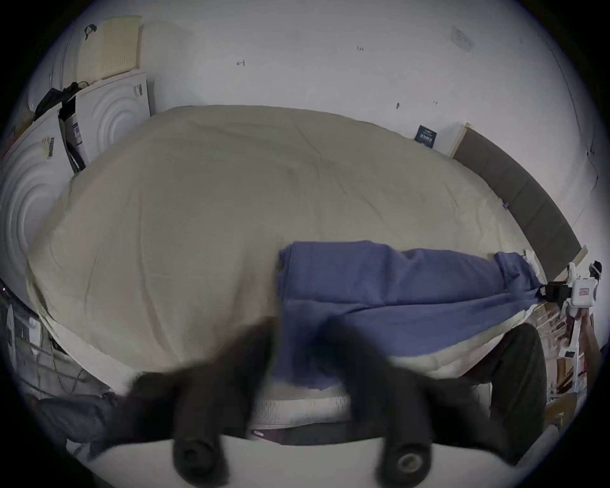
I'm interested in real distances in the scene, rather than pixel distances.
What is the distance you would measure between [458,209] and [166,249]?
63.7 centimetres

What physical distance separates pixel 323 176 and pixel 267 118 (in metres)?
0.44

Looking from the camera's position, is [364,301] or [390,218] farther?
[390,218]

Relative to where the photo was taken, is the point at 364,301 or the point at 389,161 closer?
the point at 364,301

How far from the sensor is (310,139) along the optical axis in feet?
1.40

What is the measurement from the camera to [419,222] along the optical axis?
0.945 ft

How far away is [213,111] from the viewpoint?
1.973ft

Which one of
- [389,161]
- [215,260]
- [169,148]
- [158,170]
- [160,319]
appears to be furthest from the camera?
[389,161]

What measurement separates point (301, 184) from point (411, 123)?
47.18 inches

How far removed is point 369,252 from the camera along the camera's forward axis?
0.18 meters

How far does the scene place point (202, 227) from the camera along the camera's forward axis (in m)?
0.20

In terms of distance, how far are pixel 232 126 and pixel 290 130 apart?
173mm

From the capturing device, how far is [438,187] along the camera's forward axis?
16.78 inches

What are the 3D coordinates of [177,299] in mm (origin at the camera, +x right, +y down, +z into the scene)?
(-126, 54, 144)

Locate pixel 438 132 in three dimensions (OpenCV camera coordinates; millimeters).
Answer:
(977, -824, 911)

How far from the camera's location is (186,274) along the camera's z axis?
0.530ft

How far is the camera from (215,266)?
0.17 m

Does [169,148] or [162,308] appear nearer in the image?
[162,308]

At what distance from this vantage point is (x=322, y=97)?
32.18 inches

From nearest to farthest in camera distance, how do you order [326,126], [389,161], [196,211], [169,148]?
1. [196,211]
2. [169,148]
3. [389,161]
4. [326,126]

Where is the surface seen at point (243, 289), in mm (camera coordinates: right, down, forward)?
(-61, 44, 166)

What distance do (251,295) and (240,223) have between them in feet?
0.31

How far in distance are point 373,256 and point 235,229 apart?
6.32 inches
